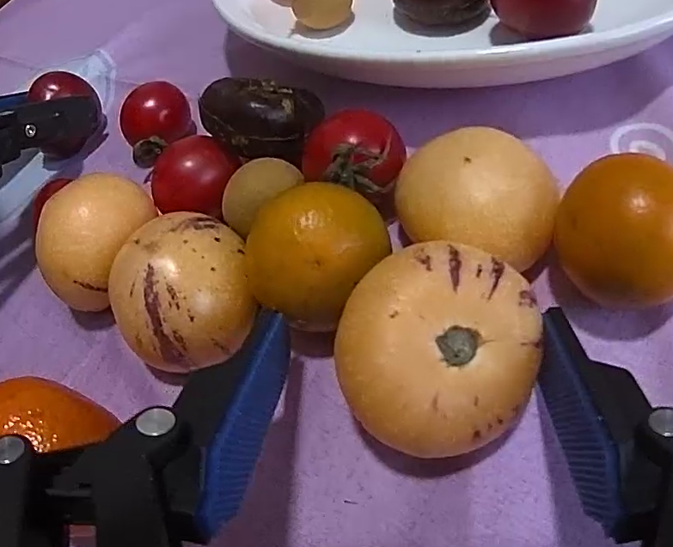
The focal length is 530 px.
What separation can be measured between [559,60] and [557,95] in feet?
0.108

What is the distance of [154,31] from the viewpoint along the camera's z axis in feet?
0.934

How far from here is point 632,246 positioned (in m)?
0.103

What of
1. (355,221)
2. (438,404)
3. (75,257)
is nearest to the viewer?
(438,404)

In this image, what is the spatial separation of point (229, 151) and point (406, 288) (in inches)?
3.44

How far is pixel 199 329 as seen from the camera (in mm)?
131

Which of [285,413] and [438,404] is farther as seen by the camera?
[285,413]

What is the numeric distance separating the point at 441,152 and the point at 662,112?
91mm

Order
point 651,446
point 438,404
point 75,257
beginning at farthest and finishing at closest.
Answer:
1. point 75,257
2. point 438,404
3. point 651,446

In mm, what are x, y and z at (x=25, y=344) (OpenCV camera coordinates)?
(-120, 32, 178)

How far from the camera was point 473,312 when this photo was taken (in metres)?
0.103

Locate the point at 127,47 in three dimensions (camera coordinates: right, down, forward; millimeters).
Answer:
(-132, -131, 283)

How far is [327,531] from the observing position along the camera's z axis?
118mm

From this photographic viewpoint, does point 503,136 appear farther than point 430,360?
Yes

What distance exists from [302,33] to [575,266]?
0.527 ft

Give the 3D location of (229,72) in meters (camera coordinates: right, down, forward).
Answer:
(-0.052, -0.093, 0.233)

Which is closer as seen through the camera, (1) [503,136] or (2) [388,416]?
(2) [388,416]

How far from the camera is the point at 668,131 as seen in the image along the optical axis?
0.482 ft

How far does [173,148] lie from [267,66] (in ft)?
0.272

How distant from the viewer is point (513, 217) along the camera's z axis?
121 mm

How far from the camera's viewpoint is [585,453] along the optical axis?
0.079m

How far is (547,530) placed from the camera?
103 millimetres

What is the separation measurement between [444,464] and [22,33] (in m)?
0.477
